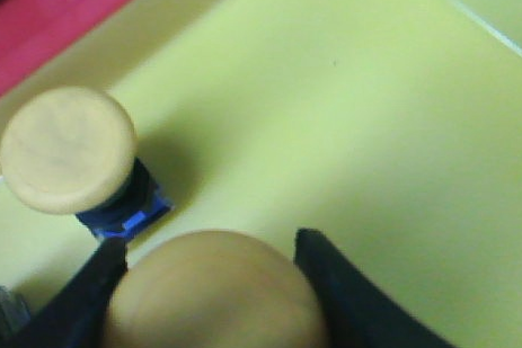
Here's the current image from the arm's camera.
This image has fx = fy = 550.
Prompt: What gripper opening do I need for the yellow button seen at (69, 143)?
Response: ~0.037 m

